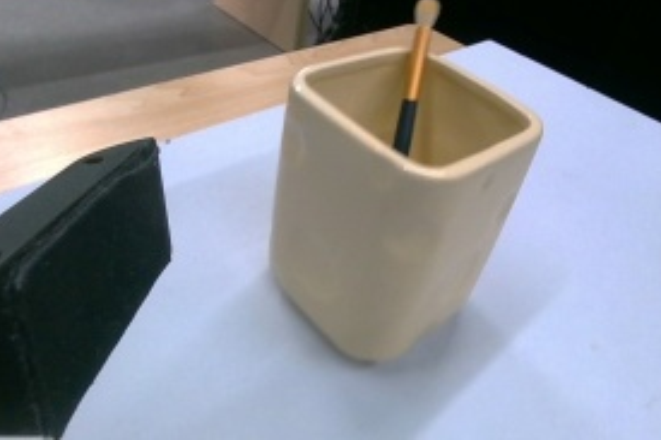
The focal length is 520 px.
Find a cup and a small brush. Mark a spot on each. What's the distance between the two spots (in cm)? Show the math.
Cup: at (402, 198), depth ≈ 17.3 cm
Small brush: at (414, 73), depth ≈ 23.6 cm
Offset in the image plane ≈ 5.2 cm
Depth offset = 23.6 − 17.3 = 6.3 cm
Total distance = √(offset in the image plane² + depth offset²) = √(5.2² + 6.3²) = 8.2 cm
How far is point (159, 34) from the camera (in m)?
2.030
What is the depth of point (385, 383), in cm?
22.8
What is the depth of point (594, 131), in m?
0.464
